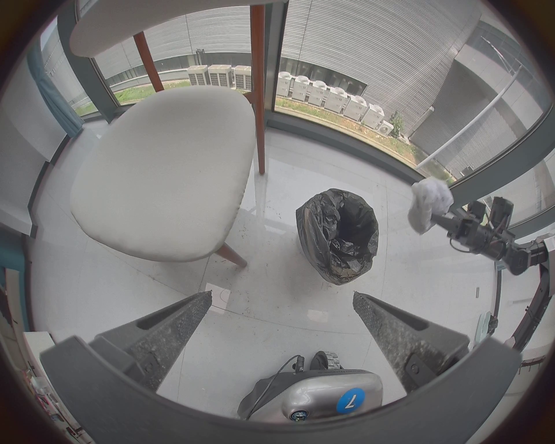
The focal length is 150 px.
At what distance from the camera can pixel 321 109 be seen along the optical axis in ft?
2.298

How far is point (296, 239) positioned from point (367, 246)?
0.305 meters

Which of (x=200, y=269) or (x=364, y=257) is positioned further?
(x=200, y=269)

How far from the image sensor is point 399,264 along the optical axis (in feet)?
2.089

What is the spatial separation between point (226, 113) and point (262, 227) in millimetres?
457

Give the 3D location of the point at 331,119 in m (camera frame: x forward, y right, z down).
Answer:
(0.733, 0.323, -0.588)

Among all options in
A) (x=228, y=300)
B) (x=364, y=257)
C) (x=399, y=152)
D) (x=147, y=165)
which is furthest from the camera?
(x=399, y=152)

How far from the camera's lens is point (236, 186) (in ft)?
0.620

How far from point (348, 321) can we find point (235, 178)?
0.704 meters

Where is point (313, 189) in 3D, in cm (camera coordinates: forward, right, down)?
(69.5, 18.0, -15.2)

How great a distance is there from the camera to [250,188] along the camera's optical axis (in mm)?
663

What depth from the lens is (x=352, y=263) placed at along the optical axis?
0.360 meters

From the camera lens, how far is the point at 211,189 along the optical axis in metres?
0.174

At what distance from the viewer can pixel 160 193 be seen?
0.531 ft

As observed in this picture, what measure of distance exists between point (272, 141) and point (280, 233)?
1.652 ft

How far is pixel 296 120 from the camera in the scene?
0.748 meters

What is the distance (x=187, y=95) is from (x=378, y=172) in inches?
38.83

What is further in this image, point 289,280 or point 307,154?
point 307,154

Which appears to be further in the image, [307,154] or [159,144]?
[307,154]

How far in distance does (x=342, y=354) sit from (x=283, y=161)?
95.2cm

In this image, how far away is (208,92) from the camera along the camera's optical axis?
22.4 cm

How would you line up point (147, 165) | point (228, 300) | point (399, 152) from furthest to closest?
point (399, 152), point (228, 300), point (147, 165)

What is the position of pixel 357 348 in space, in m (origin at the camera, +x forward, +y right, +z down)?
(0.501, 0.373, 0.577)
